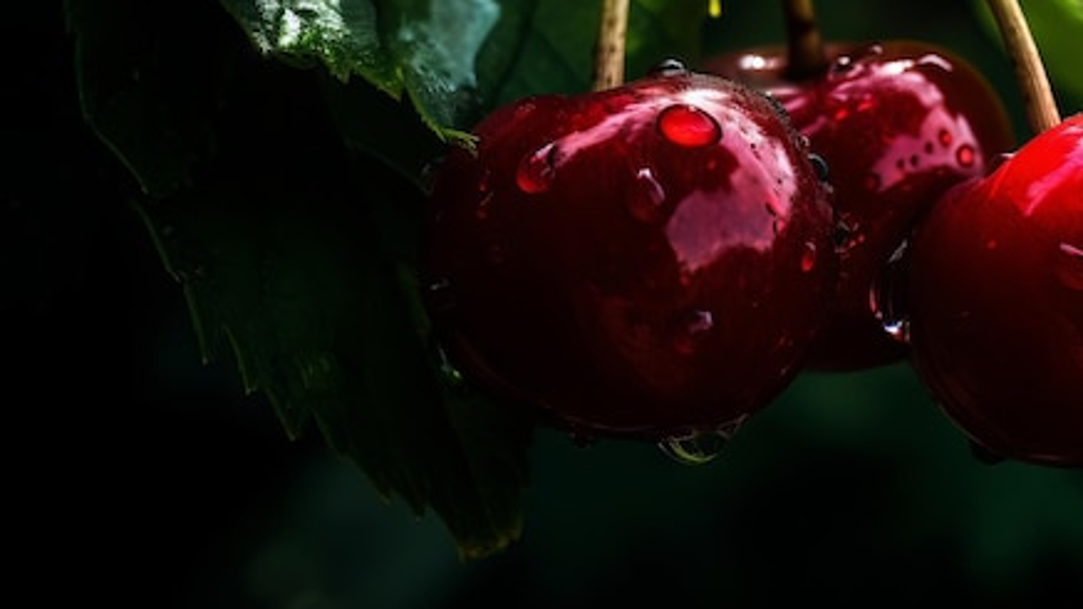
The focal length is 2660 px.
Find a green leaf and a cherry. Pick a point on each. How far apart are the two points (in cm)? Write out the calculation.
Green leaf: at (273, 209), depth ≈ 15.6 cm
Cherry: at (630, 253), depth ≈ 14.1 cm
Gap across the image ≈ 2.2 cm
Depth gap = 15.6 − 14.1 = 1.5 cm
Straight-line distance = √(gap across the image² + depth gap²) = √(2.2² + 1.5²) = 2.7 cm
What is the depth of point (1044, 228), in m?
0.15
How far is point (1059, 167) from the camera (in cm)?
15.0
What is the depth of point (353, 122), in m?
0.16
